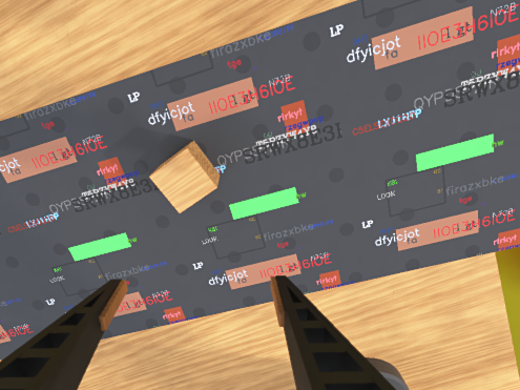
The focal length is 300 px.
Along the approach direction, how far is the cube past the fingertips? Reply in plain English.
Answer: Roughly 11.9 cm.
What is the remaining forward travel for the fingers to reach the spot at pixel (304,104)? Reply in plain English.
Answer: About 15.1 cm, forward only.
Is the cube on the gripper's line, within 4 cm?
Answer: yes
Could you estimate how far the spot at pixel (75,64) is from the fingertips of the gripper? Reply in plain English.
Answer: It's 21.5 cm.
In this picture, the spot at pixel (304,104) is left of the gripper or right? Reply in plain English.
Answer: I'd say right.
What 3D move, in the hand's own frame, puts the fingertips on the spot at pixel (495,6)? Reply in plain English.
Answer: The fingertips need to go 20.4 cm to the right, 13.5 cm up and 14.5 cm forward.
